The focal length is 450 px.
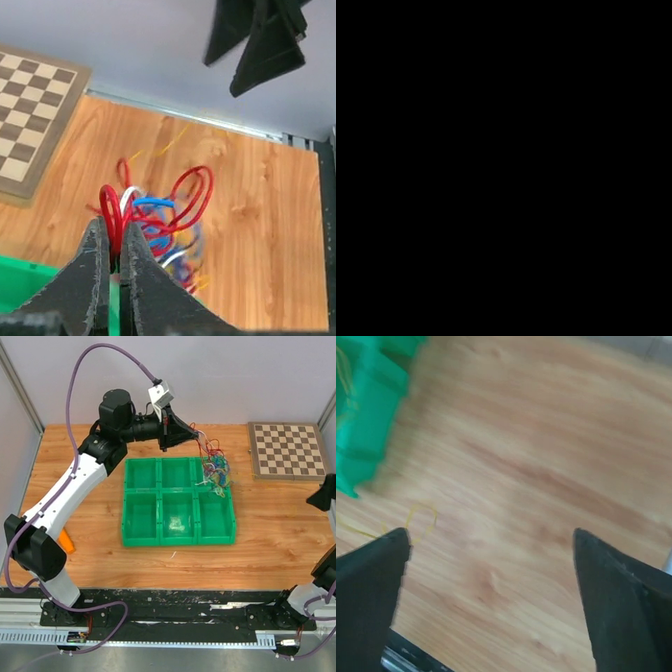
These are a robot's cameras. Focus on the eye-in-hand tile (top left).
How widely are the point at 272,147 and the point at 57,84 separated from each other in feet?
1.19

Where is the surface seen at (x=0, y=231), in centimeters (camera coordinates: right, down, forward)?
(-21.6, 8.1, 55.9)

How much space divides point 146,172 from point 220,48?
0.21 meters

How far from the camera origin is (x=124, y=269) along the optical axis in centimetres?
10.0

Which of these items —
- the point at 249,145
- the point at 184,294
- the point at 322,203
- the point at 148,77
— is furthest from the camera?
the point at 148,77

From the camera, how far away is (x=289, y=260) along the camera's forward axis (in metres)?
0.62

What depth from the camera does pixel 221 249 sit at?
24.16 inches

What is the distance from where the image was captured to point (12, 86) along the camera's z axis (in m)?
0.69

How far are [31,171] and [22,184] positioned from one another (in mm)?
24

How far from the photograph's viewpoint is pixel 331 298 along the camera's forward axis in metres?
0.61

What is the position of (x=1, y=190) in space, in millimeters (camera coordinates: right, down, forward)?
(-219, 29, 572)

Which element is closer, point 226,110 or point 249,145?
point 249,145

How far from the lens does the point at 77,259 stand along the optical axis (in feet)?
0.35

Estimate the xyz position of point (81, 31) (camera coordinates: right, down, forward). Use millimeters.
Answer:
(-147, -230, 756)

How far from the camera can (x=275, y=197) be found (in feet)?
2.27

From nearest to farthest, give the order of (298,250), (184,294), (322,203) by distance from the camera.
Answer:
(184,294)
(298,250)
(322,203)

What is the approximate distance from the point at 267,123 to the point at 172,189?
0.919 ft

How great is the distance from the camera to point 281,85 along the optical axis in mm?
789

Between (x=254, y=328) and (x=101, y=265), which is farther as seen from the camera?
(x=254, y=328)

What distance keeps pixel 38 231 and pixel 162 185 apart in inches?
7.51

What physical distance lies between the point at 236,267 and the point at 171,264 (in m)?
0.09

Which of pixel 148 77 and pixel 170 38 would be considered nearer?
pixel 170 38

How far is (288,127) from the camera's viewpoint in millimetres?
848
